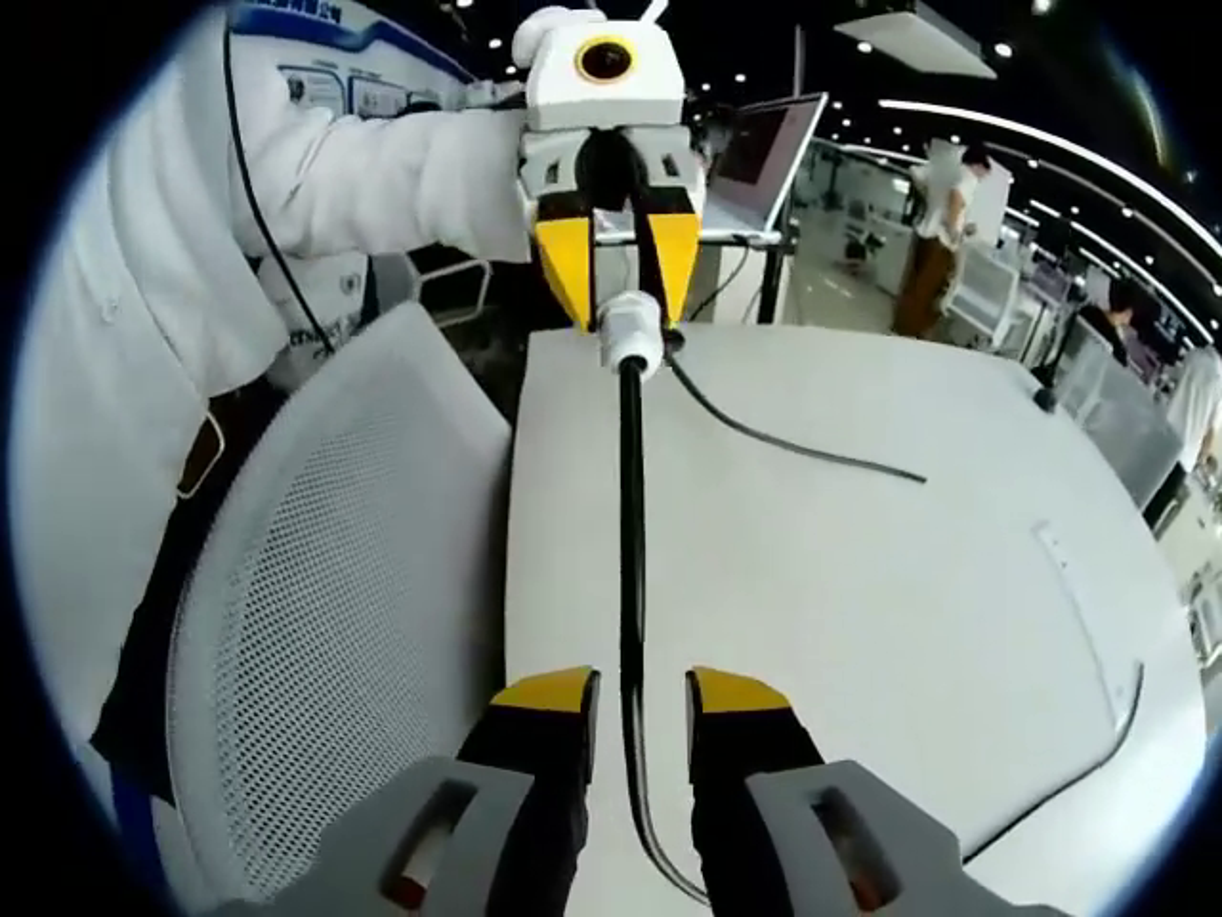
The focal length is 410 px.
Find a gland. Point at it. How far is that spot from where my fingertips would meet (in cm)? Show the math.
Where the fingertips would meet: pixel (640, 661), depth ≈ 12.5 cm
Gland: pixel (634, 335), depth ≈ 11.3 cm
Ahead = object depth − fingertip depth = 11.3 − 12.5 = -1.2 cm
Right of the fingertips ≈ -0.2 cm
Down from the fingertips ≈ -10.3 cm
Straight-line distance = √(ahead² + right² + down²) = √((-1.2)² + (-0.2)² + (-10.3)²) = 10.4 cm
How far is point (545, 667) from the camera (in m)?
0.23
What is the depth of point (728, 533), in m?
0.30
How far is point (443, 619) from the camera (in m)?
0.24
